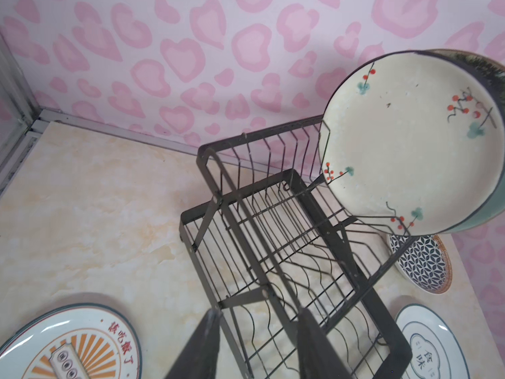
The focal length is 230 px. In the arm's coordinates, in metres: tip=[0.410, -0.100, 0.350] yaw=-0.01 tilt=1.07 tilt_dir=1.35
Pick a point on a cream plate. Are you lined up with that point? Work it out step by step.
Cream plate: pixel (414, 141)
Where the gripper would land if lowered straight down: (183, 337)
Error right in the picture ~ 0.194 m
Error up in the picture ~ 0.172 m
Picture right, in the arm's axes = (cos(yaw), sin(yaw)) = (cos(-0.01), sin(-0.01)) = (1.000, -0.010)
Picture up, in the arm's axes = (-sin(yaw), cos(yaw)) = (0.010, 1.000)
Move = error right * picture right + error up * picture up = 0.194 * (1.000, -0.010) + 0.172 * (0.010, 1.000) = (0.196, 0.170) m
Target = tip + move = (0.410, -0.100) + (0.196, 0.170) = (0.606, 0.070) m
Distance to move = sqrt(0.196**2 + 0.170**2) = 0.259 m
Lined up (within 0.02 m)? 0.259 >= 0.02, so no
